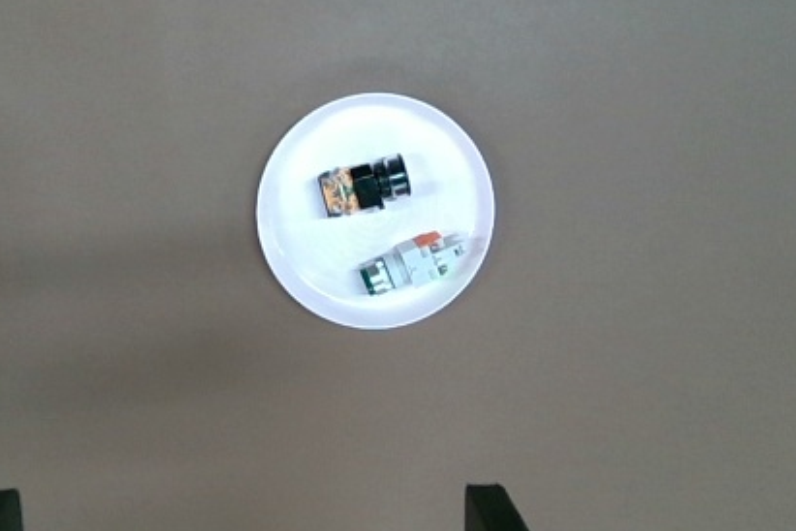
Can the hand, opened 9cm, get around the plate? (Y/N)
N.
